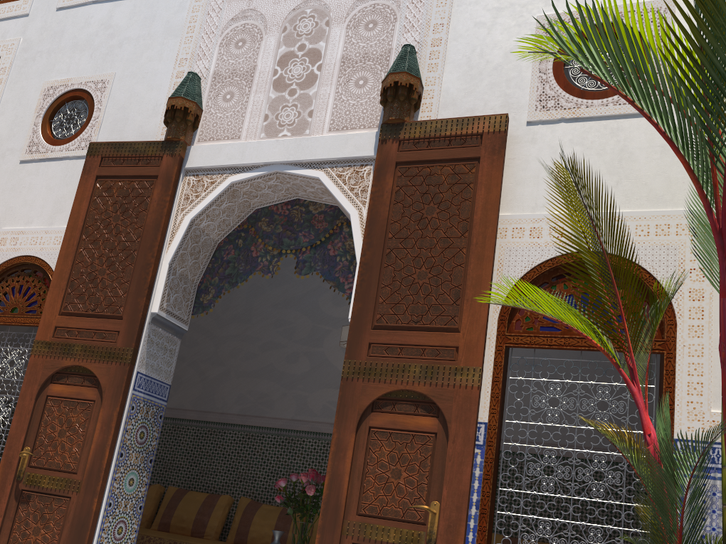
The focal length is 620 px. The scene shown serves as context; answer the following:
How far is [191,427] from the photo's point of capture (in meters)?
5.40

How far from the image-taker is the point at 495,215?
103 inches

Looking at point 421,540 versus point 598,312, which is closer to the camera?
point 598,312

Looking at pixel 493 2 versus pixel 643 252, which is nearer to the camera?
pixel 643 252

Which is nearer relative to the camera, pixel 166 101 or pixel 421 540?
pixel 421 540

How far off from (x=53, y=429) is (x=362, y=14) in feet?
8.40

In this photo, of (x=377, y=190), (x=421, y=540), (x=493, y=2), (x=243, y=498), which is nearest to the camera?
(x=421, y=540)

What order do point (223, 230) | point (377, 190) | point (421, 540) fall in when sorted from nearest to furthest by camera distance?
point (421, 540) < point (377, 190) < point (223, 230)

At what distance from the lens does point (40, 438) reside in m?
2.89

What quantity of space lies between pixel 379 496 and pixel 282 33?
249 cm

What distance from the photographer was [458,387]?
2.37 m

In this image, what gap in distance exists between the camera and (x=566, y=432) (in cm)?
440

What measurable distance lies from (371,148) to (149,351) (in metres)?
1.46

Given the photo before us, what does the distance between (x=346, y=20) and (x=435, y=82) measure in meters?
0.67

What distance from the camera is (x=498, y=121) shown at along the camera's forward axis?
2.80 metres

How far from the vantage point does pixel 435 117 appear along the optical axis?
9.85 ft

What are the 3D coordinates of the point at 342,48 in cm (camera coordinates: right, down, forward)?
(-10, -111, 336)

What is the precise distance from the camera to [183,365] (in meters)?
5.69

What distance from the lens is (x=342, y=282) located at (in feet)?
10.3

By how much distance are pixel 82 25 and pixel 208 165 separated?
5.21 ft

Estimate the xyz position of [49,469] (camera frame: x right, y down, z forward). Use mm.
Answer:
(-1472, 920, 2817)

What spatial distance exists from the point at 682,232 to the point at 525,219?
59 centimetres

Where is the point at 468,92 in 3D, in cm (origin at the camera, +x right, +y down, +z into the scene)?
(48, -81, 300)
